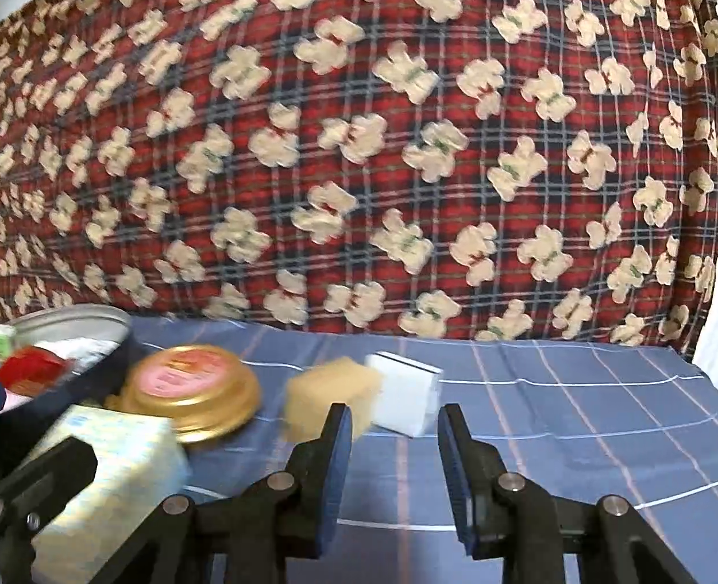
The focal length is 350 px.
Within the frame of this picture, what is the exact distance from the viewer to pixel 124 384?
0.818 ft

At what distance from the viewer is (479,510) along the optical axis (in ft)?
0.215

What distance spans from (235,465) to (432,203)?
34.6 centimetres

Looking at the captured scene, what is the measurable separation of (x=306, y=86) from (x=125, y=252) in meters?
0.341

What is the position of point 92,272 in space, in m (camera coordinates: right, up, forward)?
(-0.441, 0.044, 0.461)

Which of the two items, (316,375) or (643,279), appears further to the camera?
(643,279)

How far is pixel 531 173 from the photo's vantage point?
38.5 cm

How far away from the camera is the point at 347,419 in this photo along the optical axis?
11.6 centimetres

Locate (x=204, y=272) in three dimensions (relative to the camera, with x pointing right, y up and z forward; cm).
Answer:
(-20.9, 3.0, 44.7)

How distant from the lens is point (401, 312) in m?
0.457

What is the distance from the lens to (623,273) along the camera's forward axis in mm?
399

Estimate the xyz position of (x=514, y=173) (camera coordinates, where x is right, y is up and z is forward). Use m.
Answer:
(0.188, 0.150, 0.388)

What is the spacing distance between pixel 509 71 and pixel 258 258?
0.393 meters

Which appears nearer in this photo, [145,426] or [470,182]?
[145,426]

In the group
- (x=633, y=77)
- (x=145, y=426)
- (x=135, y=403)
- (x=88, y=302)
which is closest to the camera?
(x=145, y=426)

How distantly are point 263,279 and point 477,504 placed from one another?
16.33 inches

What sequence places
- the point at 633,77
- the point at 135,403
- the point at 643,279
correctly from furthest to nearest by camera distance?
the point at 643,279 > the point at 633,77 > the point at 135,403

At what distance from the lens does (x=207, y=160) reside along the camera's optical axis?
1.285 ft

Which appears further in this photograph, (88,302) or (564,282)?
(88,302)

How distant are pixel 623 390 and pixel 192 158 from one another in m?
0.592

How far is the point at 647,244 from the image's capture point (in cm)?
38.1

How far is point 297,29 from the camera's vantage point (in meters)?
0.333

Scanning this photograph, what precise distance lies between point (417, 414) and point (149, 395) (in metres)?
0.201
